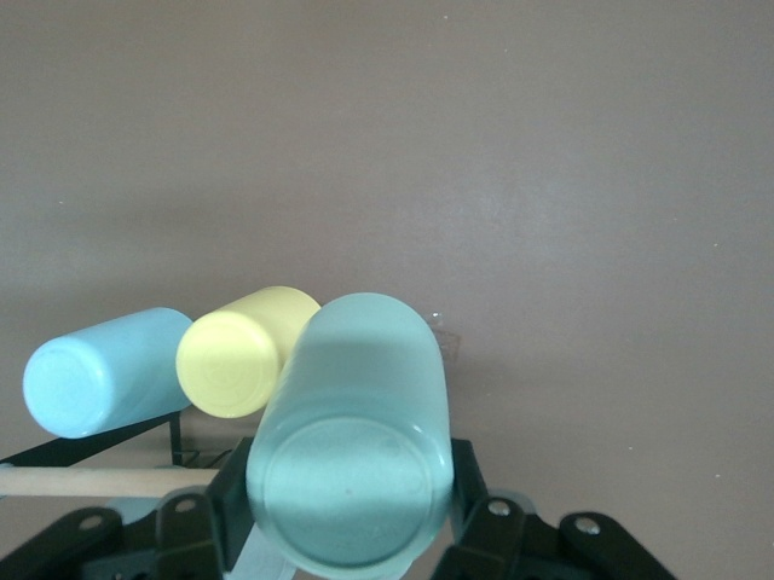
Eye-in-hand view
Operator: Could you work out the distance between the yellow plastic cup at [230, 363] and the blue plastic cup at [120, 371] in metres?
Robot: 0.074 meters
